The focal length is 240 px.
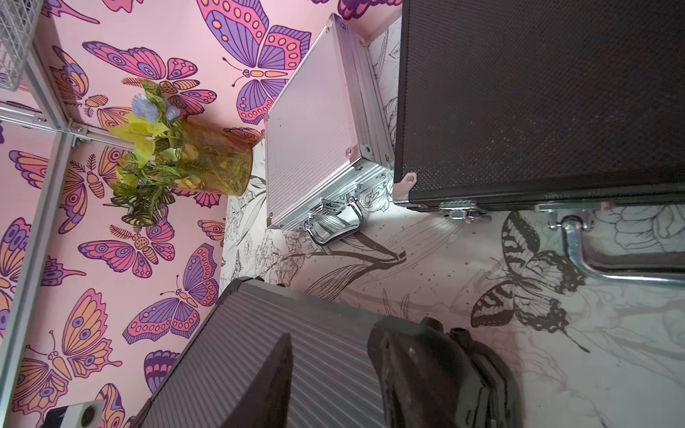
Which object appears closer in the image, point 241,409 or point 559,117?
point 241,409

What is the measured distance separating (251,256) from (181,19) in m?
0.425

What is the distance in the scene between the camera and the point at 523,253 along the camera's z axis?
0.176 m

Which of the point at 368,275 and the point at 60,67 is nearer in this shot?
the point at 368,275

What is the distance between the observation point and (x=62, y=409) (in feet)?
0.979

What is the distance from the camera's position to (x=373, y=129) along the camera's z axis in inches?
10.49

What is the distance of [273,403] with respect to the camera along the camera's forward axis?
0.067 meters

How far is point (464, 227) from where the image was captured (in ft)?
0.689

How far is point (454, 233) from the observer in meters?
0.216

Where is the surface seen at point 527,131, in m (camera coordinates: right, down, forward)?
(0.107, -0.041, 0.134)

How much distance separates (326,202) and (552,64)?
228 mm

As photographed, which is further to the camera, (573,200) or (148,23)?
(148,23)

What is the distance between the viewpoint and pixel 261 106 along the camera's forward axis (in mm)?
543

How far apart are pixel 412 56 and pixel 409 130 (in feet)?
0.197

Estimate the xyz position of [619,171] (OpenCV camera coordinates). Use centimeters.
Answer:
(12.5, -1.6, 10.6)

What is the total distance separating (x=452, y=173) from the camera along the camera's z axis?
16.3 cm

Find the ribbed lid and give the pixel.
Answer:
(296, 352)

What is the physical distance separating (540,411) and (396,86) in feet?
0.995
